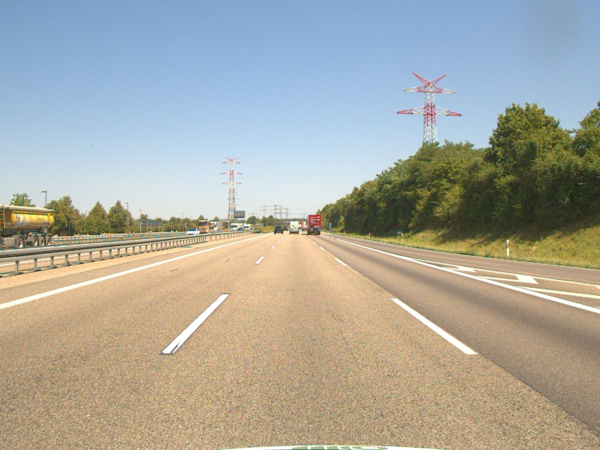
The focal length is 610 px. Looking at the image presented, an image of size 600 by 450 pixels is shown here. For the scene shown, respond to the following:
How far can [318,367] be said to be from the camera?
22.0 feet

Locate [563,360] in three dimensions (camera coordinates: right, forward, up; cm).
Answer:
(317, 725, -156)

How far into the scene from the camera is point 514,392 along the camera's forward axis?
18.7 feet

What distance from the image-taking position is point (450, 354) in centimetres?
755

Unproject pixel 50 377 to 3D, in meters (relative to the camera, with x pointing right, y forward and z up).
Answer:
(-2.53, 6.18, -1.47)

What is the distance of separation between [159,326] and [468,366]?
4.77 meters

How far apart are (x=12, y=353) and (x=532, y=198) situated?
40661 mm

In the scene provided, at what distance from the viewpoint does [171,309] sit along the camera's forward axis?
11146 millimetres

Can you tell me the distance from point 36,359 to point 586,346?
7.01 m

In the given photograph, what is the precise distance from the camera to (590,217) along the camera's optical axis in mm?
36452

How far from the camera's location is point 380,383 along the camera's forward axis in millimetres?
6032

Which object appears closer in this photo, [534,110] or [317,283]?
[317,283]

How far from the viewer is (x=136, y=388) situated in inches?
227

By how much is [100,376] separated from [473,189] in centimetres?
5075

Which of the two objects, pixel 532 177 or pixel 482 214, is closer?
pixel 532 177

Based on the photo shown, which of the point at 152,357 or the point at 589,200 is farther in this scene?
the point at 589,200

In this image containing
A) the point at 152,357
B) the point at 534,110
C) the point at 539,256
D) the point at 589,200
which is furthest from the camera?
the point at 534,110

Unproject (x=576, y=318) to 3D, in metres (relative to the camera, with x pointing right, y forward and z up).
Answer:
(4.95, 10.77, -1.59)

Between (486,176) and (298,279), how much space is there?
35366 mm

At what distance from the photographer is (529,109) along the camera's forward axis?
51.0 meters

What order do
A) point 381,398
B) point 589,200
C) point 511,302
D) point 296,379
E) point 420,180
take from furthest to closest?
point 420,180, point 589,200, point 511,302, point 296,379, point 381,398

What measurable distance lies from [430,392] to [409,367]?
3.89 feet

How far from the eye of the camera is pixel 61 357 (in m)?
7.11
